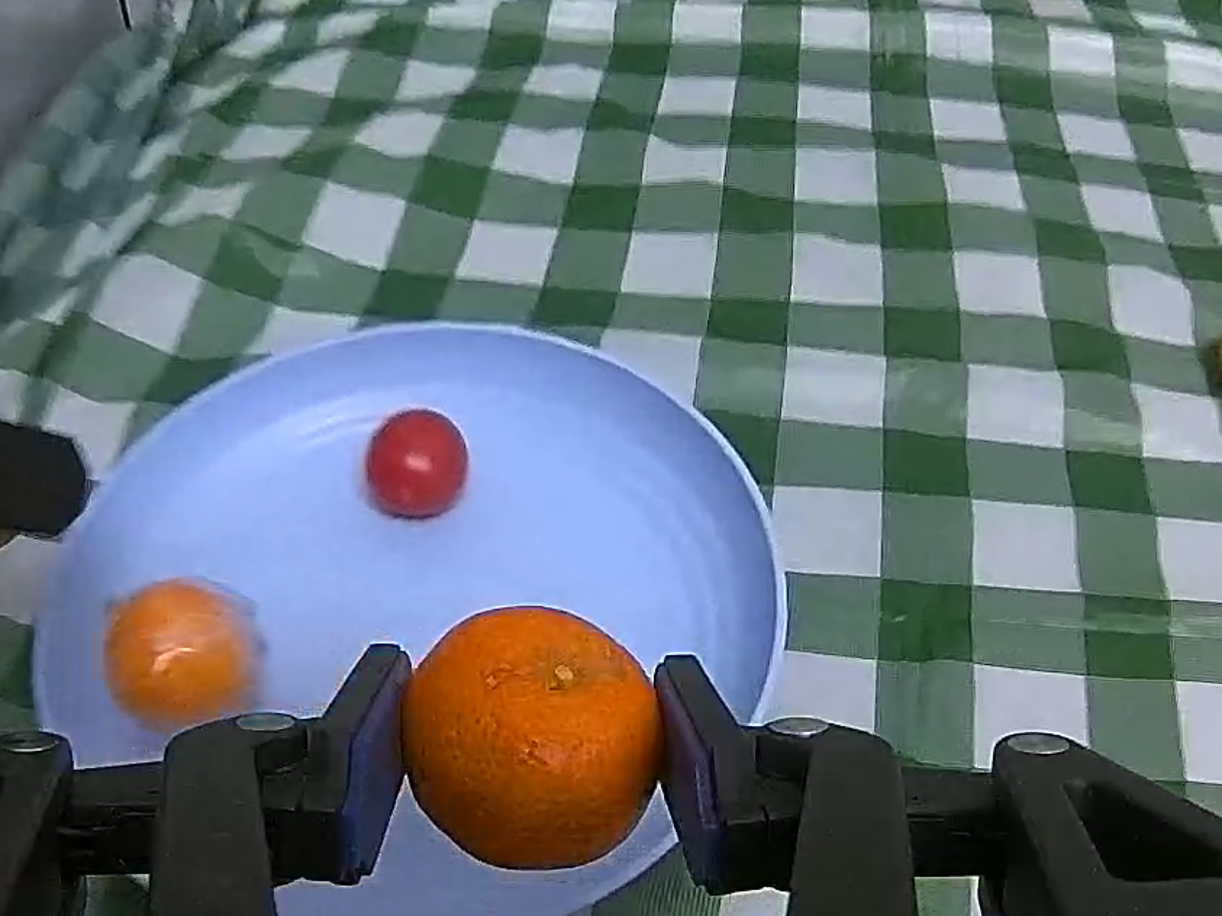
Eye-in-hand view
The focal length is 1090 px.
<question>Turn this picture upside down. Is the small wrapped orange fruit located at (x=179, y=651) then on the left or right of the cherry tomato located at (x=415, y=463)?</question>
<answer>Right</answer>
<question>To shift a digital zoom from framing the cherry tomato located at (x=415, y=463) to framing the small wrapped orange fruit located at (x=179, y=651), which horizontal direction must the view pan in the image, right or left?</question>
<answer>Left</answer>
